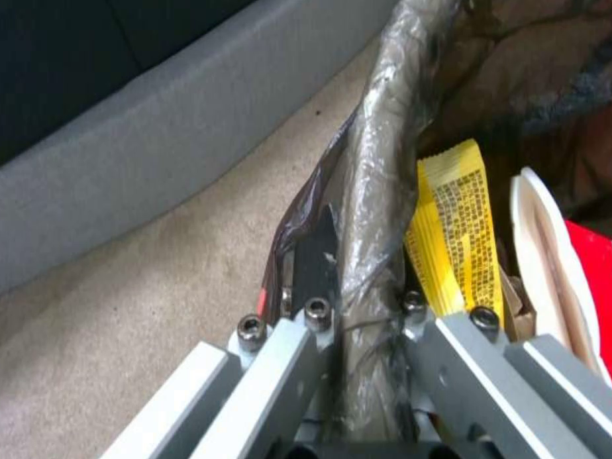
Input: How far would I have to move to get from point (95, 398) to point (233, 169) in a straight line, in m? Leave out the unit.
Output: 0.329
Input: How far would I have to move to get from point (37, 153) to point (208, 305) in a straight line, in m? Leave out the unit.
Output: 0.262
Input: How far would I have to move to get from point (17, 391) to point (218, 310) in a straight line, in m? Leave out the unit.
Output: 0.266
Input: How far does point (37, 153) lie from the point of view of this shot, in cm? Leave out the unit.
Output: 39.6
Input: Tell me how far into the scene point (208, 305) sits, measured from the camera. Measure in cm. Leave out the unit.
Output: 45.7
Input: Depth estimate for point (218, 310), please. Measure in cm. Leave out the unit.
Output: 45.2
